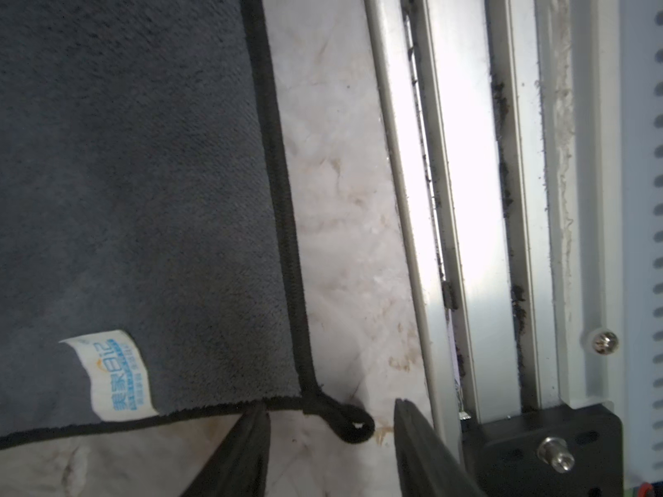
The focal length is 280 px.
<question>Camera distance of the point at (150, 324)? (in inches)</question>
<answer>That's 4.6 inches.</answer>
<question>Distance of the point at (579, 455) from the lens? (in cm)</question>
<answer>It's about 12.0 centimeters away.</answer>
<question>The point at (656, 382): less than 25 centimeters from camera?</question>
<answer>Yes.</answer>
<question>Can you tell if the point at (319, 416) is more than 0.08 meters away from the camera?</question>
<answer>Yes.</answer>
